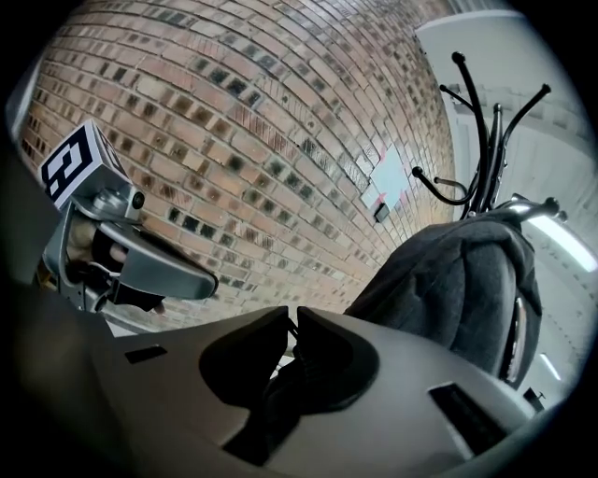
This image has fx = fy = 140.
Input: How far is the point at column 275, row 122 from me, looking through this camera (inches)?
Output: Estimated at 13.4 in.
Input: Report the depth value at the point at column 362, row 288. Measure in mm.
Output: 1014 mm, roughly.
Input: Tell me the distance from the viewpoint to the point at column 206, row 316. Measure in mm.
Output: About 614 mm.
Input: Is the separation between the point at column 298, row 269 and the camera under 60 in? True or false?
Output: True.
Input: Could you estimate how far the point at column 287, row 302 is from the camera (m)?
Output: Somewhere near 0.762 m.
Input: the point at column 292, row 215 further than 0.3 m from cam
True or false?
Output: True.
